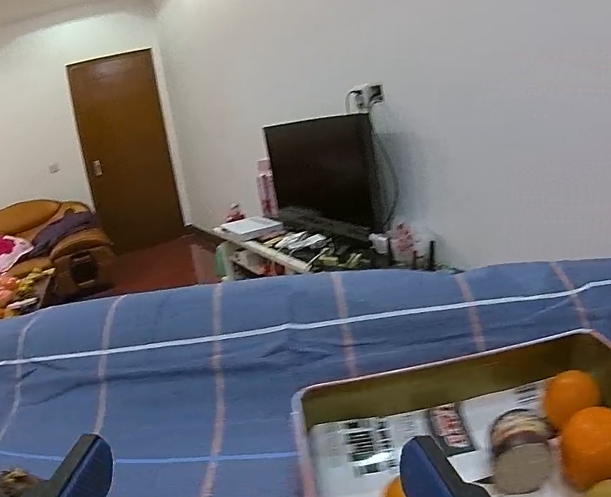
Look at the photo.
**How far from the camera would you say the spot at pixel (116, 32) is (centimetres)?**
374.8 centimetres

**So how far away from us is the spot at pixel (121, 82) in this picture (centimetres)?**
387.0 centimetres

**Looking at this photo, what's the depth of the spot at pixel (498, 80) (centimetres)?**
111.1 centimetres

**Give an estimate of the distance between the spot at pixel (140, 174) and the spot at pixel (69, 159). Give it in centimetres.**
76.5 centimetres

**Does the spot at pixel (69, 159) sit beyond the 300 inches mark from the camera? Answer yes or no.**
no

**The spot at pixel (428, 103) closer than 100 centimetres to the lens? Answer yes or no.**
no

